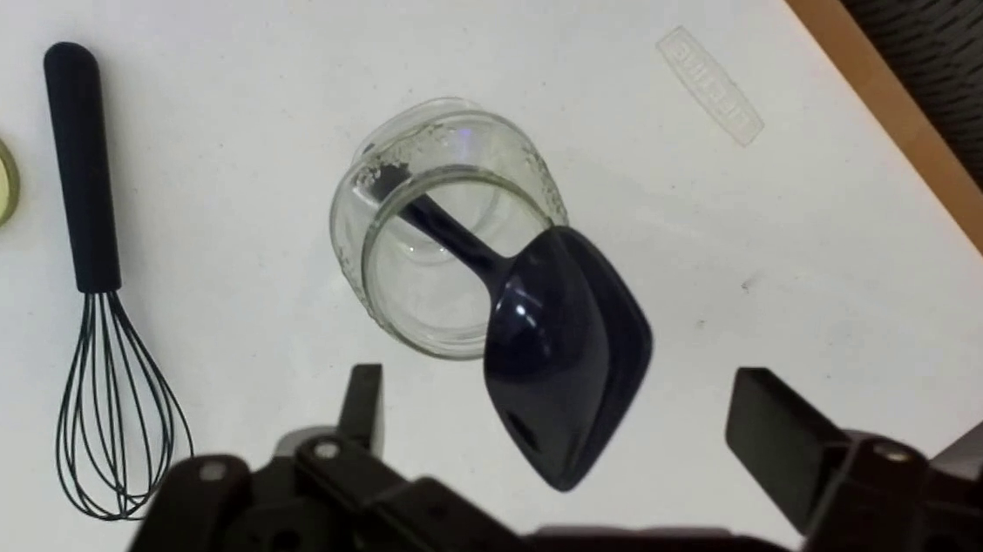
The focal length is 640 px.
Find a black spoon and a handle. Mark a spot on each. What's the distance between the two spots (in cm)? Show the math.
Black spoon: at (570, 345), depth ≈ 15.4 cm
Handle: at (71, 62), depth ≈ 31.2 cm
Difference across the image ≈ 24.9 cm
Depth difference = 31.2 − 15.4 = 15.8 cm
Distance = √(difference across the image² + depth difference²) = √(24.9² + 15.8²) = 29.5 cm
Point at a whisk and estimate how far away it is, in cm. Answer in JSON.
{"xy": [117, 388], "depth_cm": 39.1}
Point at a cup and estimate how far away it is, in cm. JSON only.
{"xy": [465, 158], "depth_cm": 20.5}
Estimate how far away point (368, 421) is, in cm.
12.6
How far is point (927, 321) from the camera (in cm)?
41.4
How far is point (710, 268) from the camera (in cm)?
38.9
